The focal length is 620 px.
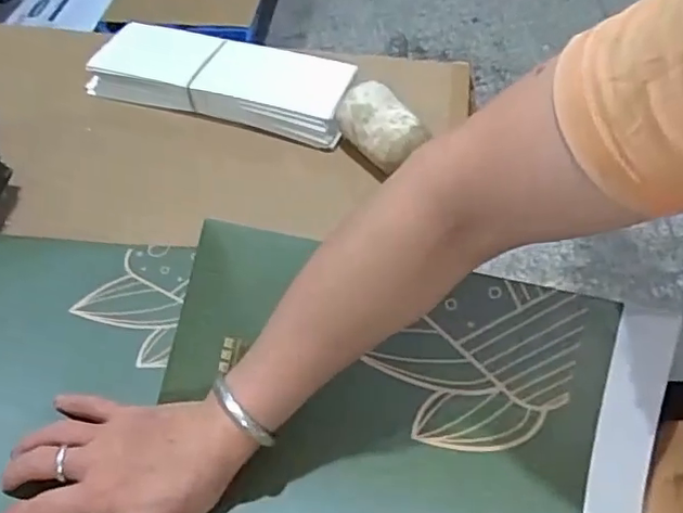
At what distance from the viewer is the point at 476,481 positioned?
1.307ft

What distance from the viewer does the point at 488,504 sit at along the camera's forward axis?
390mm

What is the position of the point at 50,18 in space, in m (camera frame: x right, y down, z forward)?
(-0.855, -0.697, 1.763)

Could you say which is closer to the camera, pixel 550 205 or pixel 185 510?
pixel 550 205

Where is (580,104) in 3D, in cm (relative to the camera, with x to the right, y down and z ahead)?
(9.5, -6.1, 25.2)

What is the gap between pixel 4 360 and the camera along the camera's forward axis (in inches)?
18.27

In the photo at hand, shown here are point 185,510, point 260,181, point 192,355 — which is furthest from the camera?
point 260,181

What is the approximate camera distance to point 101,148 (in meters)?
0.638

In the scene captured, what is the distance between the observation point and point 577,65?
0.260m

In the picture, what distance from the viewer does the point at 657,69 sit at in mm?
226

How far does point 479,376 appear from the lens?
0.413m

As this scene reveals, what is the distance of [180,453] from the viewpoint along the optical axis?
384 millimetres

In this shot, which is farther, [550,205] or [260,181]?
[260,181]

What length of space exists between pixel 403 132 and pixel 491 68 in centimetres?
161.9

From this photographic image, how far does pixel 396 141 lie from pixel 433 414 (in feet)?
0.847

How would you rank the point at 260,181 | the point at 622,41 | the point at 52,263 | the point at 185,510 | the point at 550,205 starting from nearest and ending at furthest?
the point at 622,41 < the point at 550,205 < the point at 185,510 < the point at 52,263 < the point at 260,181

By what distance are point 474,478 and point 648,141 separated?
24.7cm

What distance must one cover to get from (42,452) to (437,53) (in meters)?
1.943

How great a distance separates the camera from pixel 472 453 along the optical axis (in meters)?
0.407

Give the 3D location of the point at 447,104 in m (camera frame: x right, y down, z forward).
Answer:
(0.119, -0.171, 0.706)

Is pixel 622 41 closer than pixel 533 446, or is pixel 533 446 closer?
pixel 622 41

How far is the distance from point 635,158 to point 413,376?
22.3cm

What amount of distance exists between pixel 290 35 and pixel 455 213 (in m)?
1.940
